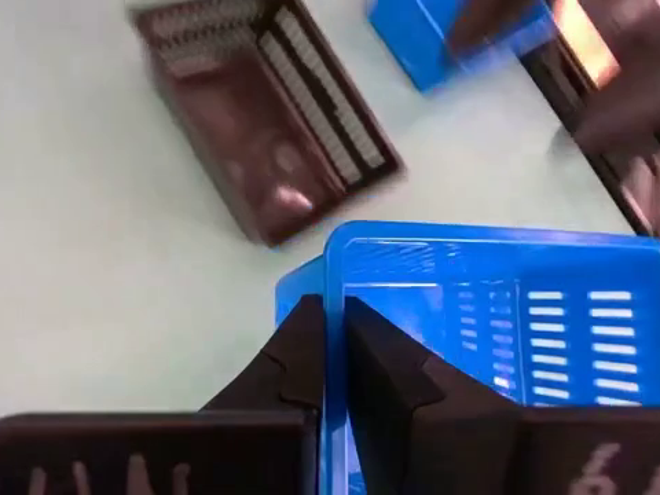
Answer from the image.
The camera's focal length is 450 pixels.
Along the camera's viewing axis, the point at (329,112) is 31.3 centimeters out.
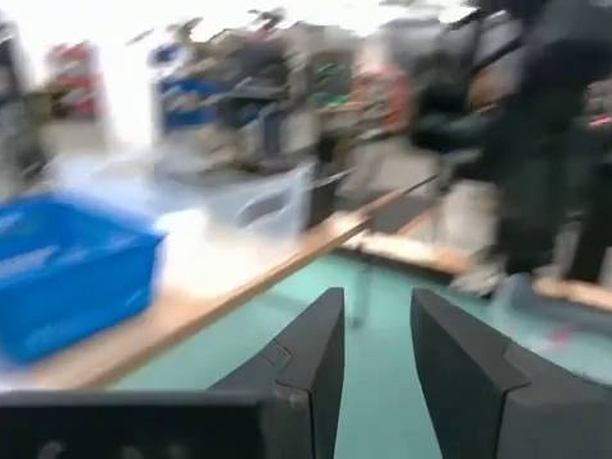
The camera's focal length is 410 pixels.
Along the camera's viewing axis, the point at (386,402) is 40.9 centimeters out.
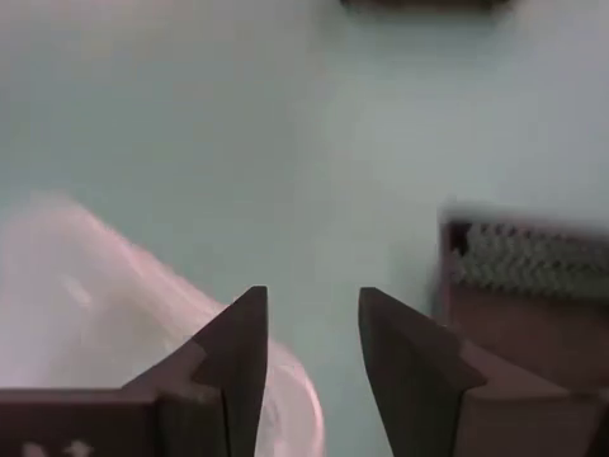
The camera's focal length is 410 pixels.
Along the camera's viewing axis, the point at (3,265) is 21.2 centimeters out.
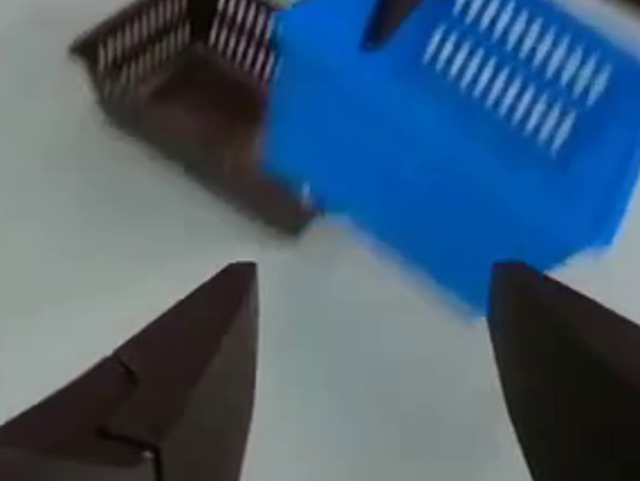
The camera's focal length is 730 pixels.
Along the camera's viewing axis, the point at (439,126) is 20.1 centimeters out.
